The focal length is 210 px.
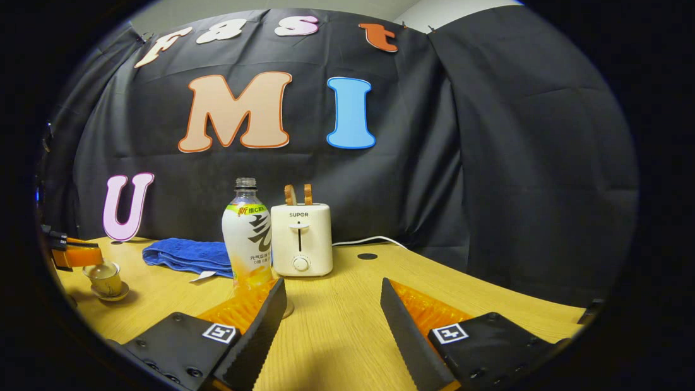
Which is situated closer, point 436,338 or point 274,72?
point 436,338

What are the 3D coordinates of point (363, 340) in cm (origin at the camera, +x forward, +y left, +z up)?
(18.8, -2.2, -19.9)

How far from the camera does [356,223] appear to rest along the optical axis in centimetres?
66.8

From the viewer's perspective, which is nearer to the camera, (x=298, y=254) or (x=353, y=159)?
(x=298, y=254)

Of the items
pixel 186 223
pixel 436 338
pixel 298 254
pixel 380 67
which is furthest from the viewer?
pixel 380 67

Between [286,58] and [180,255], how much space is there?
79.8 centimetres

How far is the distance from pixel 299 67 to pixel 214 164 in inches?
19.19

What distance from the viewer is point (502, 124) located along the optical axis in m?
0.489

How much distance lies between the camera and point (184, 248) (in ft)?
1.350

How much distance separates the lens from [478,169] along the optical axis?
0.601 meters

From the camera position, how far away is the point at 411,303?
0.342 feet

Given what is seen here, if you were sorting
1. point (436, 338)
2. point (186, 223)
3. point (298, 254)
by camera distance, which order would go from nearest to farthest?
point (436, 338), point (298, 254), point (186, 223)

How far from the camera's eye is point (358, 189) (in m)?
0.651

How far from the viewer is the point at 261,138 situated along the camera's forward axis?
0.576m

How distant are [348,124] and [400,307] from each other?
0.645 meters

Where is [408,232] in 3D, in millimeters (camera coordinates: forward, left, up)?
(700, -222, -149)

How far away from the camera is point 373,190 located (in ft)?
2.168

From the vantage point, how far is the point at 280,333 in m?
0.194

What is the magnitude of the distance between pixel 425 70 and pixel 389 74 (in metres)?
0.164

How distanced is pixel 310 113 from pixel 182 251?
23.91 inches

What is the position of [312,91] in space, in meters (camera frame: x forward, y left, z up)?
(0.607, 0.115, 0.402)

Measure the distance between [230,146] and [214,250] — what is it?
363mm
